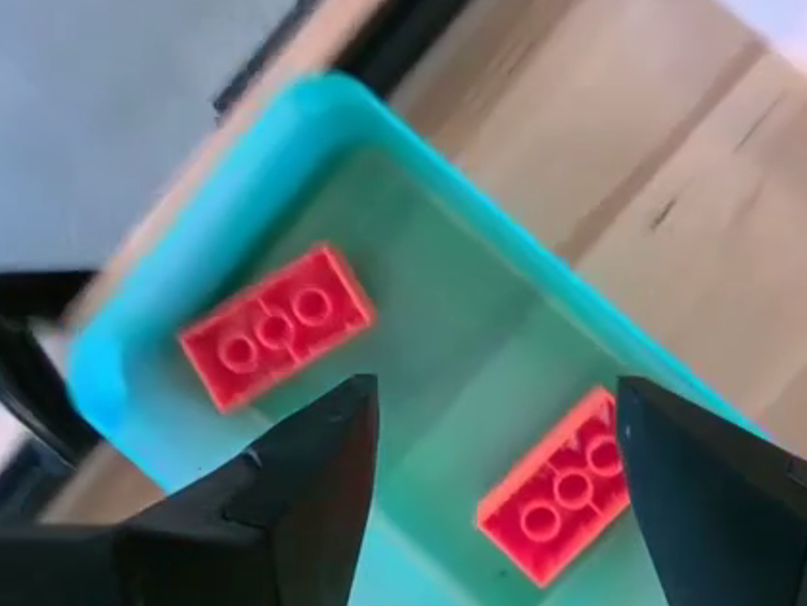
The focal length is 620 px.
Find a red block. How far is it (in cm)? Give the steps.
Position in the image: (303, 311)
Endpoints: (251, 287), (301, 366)
Size in pixels = sqrt((301 - 251)^2 + (366 - 287)^2) = 93 px
Physical size ≈ 3.3 cm
Distance = focal length * physical size / size in pixels = 620 * 3.3 / 93 = 22.0 cm
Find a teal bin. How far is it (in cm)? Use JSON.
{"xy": [495, 340], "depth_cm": 23.6}
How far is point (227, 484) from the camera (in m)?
0.066
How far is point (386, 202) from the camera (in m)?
0.237
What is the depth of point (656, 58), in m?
0.228
